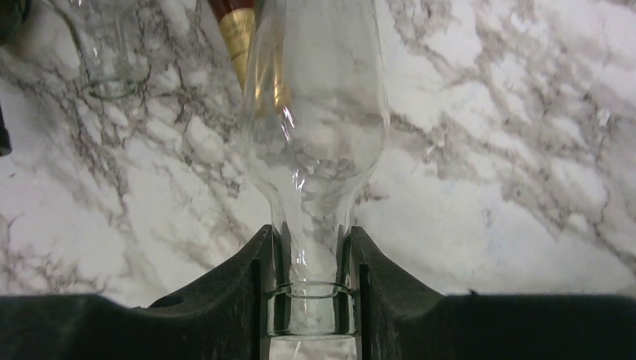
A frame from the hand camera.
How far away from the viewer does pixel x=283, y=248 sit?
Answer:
12.9 centimetres
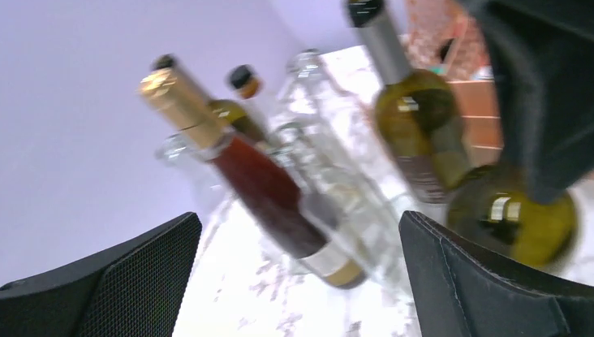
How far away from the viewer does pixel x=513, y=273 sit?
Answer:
8.0 centimetres
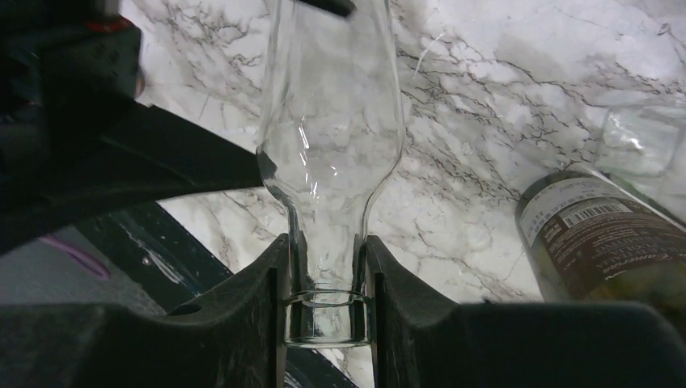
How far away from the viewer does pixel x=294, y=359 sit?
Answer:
41.5 centimetres
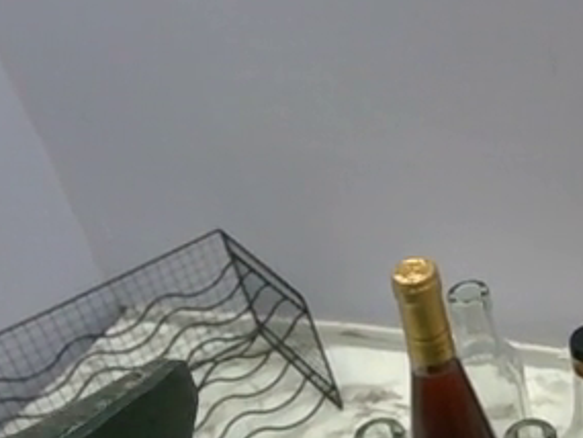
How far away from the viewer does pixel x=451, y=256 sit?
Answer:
93.2 centimetres
